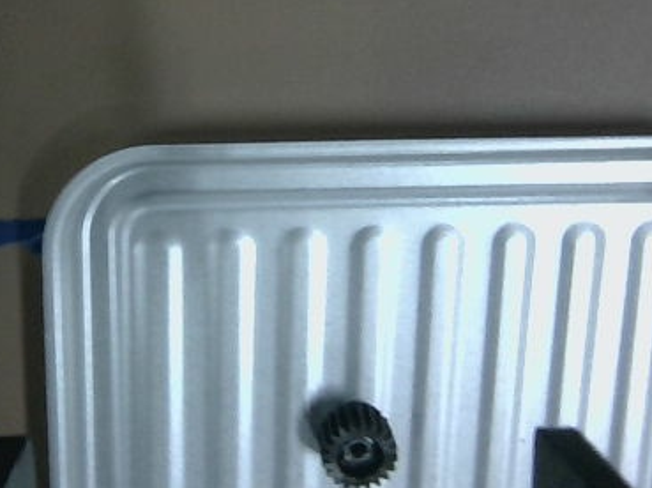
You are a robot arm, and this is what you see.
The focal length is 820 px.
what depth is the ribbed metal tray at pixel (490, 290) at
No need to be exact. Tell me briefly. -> 236 millimeters or so.
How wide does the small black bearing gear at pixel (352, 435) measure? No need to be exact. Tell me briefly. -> Approximately 20 millimeters.
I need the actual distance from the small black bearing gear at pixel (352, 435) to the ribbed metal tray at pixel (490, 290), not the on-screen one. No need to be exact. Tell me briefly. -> Approximately 57 millimeters.
